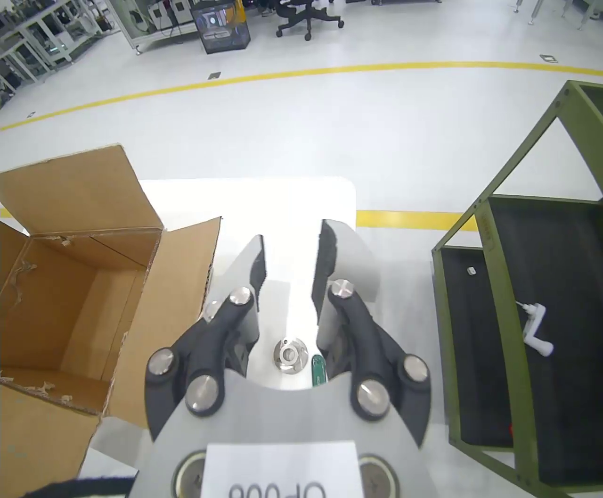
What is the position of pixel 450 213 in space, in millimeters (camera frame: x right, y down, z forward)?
(792, -139, 1090)

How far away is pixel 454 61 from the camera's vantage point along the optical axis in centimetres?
163.8

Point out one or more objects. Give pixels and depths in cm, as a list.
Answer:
- wrench [317,369]: 34.5 cm
- olive-green rack [519,329]: 43.8 cm

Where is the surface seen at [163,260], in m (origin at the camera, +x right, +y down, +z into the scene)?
(-0.171, 0.025, 0.300)

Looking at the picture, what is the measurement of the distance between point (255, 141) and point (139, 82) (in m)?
1.909

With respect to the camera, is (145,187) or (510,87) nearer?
(145,187)

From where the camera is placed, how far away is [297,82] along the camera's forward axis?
5.969ft

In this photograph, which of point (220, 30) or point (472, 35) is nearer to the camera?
point (472, 35)

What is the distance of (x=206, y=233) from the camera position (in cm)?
28.9

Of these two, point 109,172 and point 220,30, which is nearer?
point 109,172

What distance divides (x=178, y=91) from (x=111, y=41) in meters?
2.817

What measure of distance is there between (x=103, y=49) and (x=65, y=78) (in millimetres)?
753

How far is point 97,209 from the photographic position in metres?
0.323

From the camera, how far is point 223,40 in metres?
2.249

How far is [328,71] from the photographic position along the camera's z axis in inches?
71.47

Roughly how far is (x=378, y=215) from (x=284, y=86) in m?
1.421

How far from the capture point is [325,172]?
52.69 inches

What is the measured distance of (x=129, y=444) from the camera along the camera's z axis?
1.148 ft
